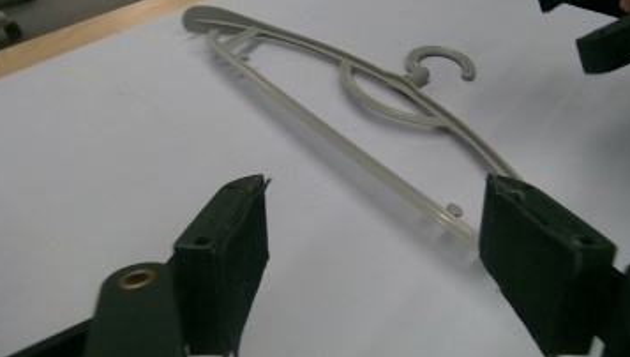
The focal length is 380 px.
### Distance of point 343,89 from the lens? [meters] Tell me briefly.
Maybe 0.336 metres.

### Guess how far point 480,283 is from the lens. [meters] Tell me briefly.
Around 0.214 metres.

### Is point 67,315 located more distant from the camera compared to point 22,144? (yes/no)
no

### Please tell me the depth of point 83,99 as seen from the camera. [meters] Tell me briefly.
About 0.332 metres.

